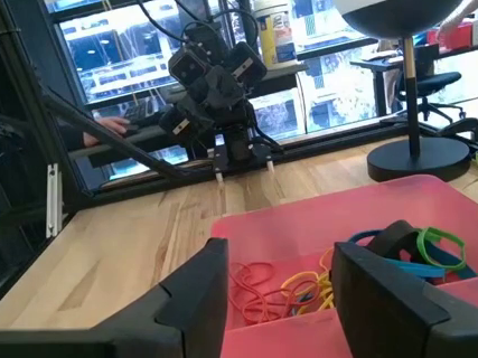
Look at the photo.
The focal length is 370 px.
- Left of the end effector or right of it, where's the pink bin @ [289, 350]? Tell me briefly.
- Right!
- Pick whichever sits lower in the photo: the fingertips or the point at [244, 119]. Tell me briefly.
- In the photo, the fingertips appear lower than the point at [244, 119].
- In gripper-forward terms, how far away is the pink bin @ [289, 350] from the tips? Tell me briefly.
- The pink bin @ [289, 350] is 108 millimetres ahead.
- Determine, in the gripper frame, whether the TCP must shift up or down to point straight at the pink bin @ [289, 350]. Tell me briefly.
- Go down.
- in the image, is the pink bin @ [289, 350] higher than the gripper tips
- No.
